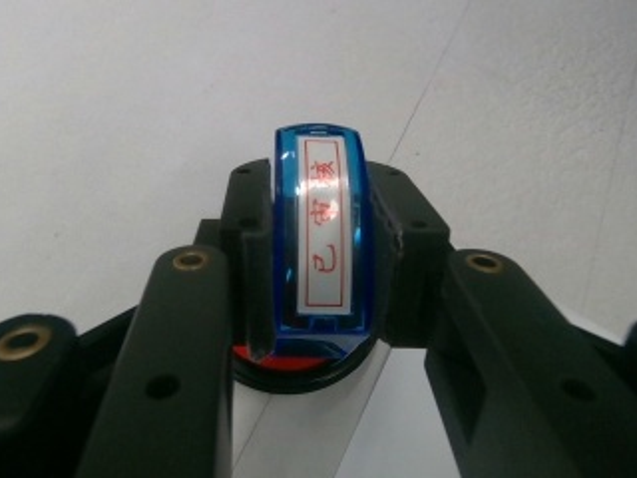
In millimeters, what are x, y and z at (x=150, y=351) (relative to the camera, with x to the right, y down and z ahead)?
(-23, 15, 57)

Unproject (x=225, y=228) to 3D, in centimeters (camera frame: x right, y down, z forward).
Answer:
(-1.8, -0.2, 8.5)

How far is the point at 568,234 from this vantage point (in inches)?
7.40

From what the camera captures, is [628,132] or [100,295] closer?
[100,295]

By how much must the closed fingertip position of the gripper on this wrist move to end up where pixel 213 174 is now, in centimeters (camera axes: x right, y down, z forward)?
(-3.9, -2.2, 6.7)

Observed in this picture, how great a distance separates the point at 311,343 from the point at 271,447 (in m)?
0.054

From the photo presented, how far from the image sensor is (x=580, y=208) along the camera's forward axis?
0.638 ft

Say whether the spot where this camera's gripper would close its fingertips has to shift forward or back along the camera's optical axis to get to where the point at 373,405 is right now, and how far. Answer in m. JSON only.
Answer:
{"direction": "forward", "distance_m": 0.039}

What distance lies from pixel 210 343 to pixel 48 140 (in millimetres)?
156

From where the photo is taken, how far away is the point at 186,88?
0.190 m

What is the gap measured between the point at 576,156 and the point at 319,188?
0.526ft

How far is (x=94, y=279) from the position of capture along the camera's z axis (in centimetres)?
15.0

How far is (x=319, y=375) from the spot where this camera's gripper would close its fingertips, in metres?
0.056

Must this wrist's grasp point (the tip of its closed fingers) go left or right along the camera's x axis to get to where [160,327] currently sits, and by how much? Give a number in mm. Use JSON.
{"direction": "left", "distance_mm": 19}

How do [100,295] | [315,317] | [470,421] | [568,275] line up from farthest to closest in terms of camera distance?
[568,275]
[100,295]
[315,317]
[470,421]

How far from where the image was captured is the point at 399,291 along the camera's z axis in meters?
0.089

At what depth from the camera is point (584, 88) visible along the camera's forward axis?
22.6 cm

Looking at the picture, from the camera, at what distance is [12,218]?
15.4 cm

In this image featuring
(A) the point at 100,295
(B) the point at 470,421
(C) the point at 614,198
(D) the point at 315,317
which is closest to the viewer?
(B) the point at 470,421

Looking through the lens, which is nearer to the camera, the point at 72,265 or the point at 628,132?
the point at 72,265

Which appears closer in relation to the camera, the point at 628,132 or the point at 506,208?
the point at 506,208

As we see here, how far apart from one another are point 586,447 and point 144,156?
17.0cm

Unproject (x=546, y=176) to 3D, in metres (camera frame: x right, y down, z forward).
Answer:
(0.100, -0.028, 0.199)

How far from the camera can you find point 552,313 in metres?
0.069

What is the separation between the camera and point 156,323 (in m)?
0.062

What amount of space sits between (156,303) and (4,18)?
21.0 centimetres

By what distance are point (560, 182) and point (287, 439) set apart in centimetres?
15.9
